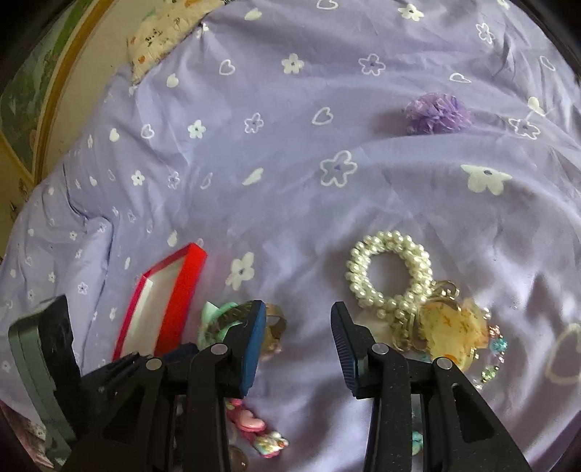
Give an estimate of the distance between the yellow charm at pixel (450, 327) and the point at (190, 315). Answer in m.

It comes to 0.256 metres.

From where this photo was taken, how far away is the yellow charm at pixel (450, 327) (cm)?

It's 8.1 centimetres away.

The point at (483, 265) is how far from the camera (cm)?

Estimated at 9.9 centimetres.

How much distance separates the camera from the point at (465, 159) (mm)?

Approximately 136 millimetres.

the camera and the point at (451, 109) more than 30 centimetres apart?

No.

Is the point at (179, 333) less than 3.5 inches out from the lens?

No.

